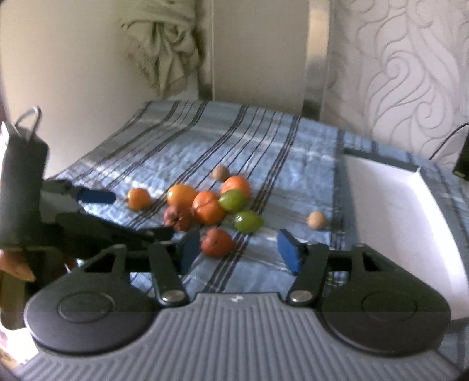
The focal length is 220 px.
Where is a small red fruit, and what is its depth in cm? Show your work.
Position in the image: (216, 242)
Edges: (216, 258), (217, 227)
Size in the image = √((217 - 216)² + (258 - 227)²) = 31 px
Real size ≈ 3.1 cm
Depth = focal length × real size / size in the image = 220 × 3.1 / 31 = 22.0 cm
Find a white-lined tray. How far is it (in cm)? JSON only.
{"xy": [410, 223], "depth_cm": 24.2}
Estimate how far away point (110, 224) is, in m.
0.156
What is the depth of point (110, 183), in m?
0.319
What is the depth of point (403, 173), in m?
0.318
